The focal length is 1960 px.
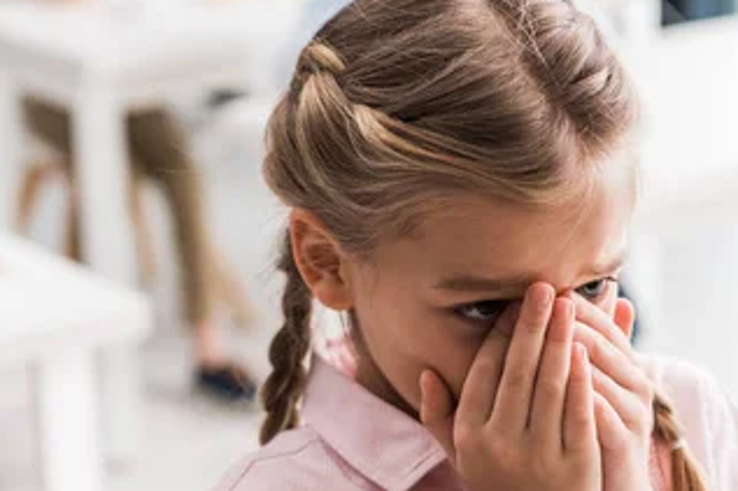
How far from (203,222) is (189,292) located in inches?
5.5

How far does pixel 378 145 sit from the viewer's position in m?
0.89

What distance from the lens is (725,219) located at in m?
2.45

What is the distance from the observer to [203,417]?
135 inches

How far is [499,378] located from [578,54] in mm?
158

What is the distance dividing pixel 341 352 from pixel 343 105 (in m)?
0.19

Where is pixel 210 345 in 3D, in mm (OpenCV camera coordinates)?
(-288, 182, 3553)

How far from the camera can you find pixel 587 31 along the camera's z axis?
938mm

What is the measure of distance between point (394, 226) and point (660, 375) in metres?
0.21

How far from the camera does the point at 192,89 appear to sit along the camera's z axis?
10.6 feet

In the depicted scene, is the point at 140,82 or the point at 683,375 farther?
the point at 140,82

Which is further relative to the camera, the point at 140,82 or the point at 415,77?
the point at 140,82

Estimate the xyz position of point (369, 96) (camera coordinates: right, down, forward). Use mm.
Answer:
(0, -68, 902)

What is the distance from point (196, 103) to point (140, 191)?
0.90m

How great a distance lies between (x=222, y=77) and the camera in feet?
10.7

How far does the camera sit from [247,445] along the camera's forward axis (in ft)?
10.8

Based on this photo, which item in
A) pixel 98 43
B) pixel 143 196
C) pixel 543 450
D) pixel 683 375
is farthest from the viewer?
pixel 143 196

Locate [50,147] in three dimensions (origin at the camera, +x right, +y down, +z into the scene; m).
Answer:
(-0.59, -0.18, 3.59)

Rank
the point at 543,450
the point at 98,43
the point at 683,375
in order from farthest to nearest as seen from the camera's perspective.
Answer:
the point at 98,43 > the point at 683,375 > the point at 543,450

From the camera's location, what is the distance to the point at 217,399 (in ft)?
11.5

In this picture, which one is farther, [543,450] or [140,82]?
[140,82]

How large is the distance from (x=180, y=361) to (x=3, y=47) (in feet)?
2.40

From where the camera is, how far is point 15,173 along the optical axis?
340cm
